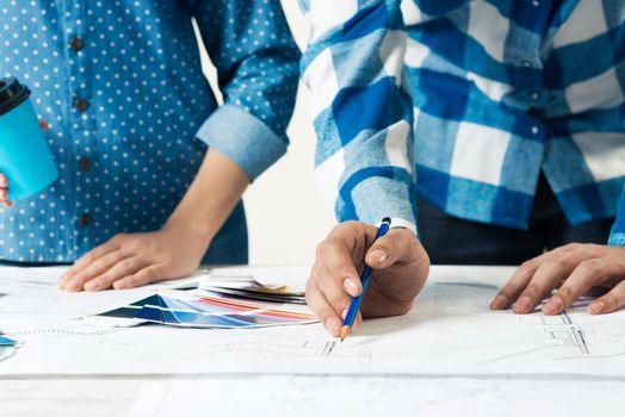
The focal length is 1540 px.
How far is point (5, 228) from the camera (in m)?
1.989
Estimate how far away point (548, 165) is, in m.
2.001
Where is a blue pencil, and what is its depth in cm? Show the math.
Pixel: (365, 286)
Edge pixels: (341, 341), (387, 217)
Span in the image = sqrt((387 - 341)**2 + (341 - 217)**2) = 132 px
Actual span ~ 12.7 cm
Distance = focal length * actual span / span in the image = 1540 * 12.7 / 132 = 148.2 cm
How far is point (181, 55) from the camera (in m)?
2.057
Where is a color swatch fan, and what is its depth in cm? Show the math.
Pixel: (203, 311)
Edge pixels: (84, 318), (315, 318)
Span in the image = 315 - 84 = 231 px
Actual span ~ 24.0 cm
Distance = focal length * actual span / span in the image = 1540 * 24.0 / 231 = 160.0 cm
